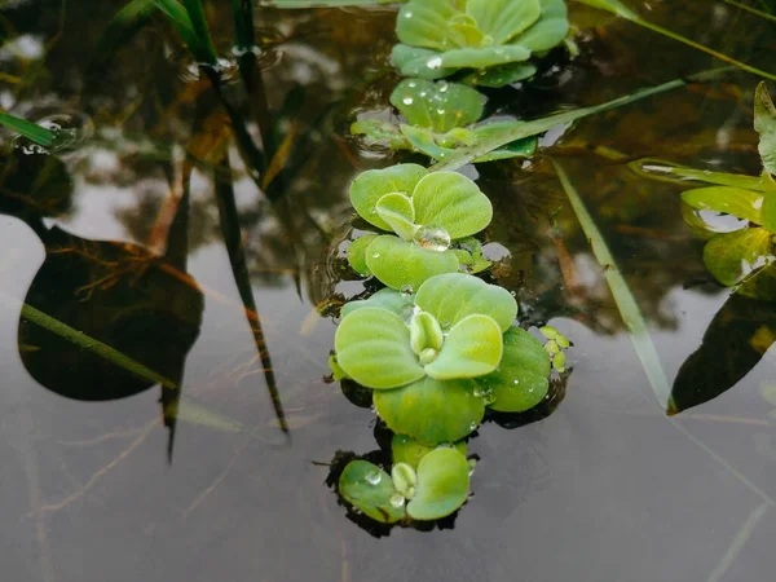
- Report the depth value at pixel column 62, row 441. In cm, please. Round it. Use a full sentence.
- The estimated depth of pixel column 62, row 441 from the camera is 29cm.
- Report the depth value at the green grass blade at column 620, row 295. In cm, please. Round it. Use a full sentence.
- The estimated depth of the green grass blade at column 620, row 295 from the camera is 32cm.
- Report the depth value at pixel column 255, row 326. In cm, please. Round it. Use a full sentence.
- The estimated depth of pixel column 255, row 326 from the camera is 31cm.
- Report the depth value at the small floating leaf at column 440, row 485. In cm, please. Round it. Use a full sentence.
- The estimated depth of the small floating leaf at column 440, row 485 from the camera is 26cm.
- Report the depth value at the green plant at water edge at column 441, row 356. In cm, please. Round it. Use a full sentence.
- The estimated depth of the green plant at water edge at column 441, row 356 from the camera is 28cm.
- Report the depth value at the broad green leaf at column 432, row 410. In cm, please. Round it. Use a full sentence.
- The estimated depth of the broad green leaf at column 432, row 410 from the camera is 27cm.
